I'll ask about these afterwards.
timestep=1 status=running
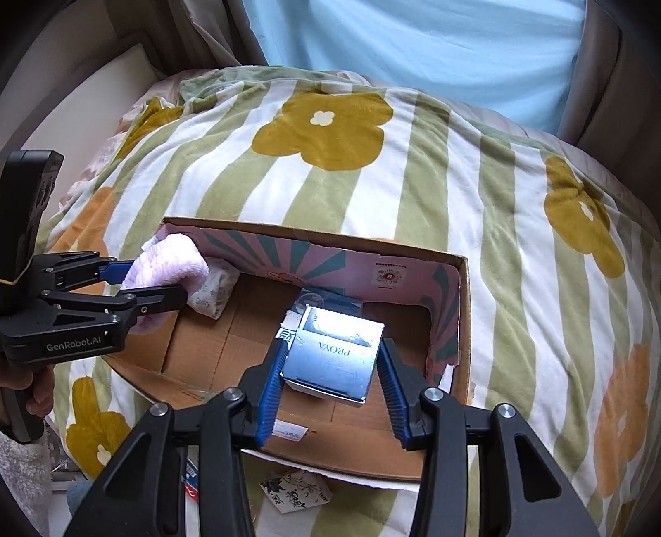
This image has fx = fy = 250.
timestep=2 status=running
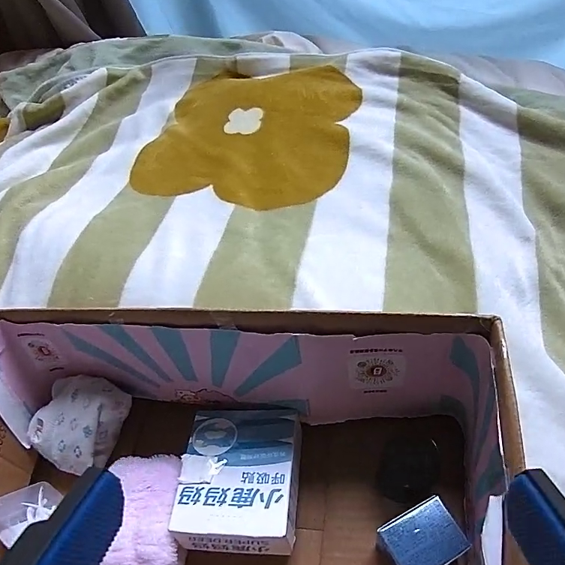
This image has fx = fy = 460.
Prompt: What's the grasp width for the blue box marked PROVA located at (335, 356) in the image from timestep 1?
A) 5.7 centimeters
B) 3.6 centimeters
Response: B

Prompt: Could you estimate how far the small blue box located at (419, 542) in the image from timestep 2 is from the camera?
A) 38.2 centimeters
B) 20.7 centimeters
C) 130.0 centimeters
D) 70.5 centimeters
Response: B

